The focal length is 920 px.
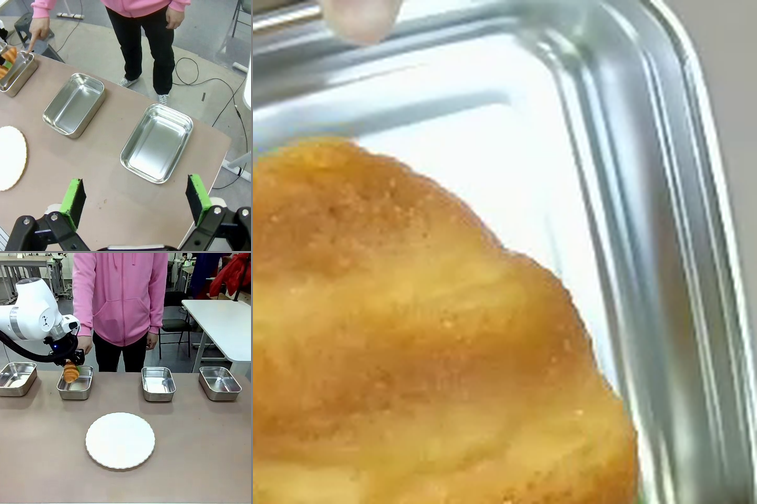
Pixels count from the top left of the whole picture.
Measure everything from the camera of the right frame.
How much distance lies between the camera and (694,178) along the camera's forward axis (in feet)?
0.606

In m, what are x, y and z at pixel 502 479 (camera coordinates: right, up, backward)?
(0.000, -0.026, -0.103)

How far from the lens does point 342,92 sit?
21.0cm

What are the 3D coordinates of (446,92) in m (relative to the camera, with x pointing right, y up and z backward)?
(-0.014, 0.038, -0.217)

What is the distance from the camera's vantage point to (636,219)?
0.225 m

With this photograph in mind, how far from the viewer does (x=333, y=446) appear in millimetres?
102

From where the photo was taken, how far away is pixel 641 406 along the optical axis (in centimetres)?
23.7

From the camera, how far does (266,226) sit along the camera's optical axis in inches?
4.30

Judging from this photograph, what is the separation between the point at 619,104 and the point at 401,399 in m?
0.130

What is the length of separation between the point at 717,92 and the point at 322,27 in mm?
115

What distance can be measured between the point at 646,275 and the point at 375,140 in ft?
0.238

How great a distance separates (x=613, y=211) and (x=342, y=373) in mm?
137

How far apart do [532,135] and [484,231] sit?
11.2cm

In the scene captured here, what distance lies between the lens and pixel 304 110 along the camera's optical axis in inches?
8.24

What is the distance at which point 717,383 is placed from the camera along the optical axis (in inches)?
7.77

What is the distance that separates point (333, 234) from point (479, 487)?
0.034 m

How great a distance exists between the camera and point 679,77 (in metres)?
0.178

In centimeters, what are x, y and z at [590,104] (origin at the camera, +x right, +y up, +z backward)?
(2.1, 3.6, -22.4)
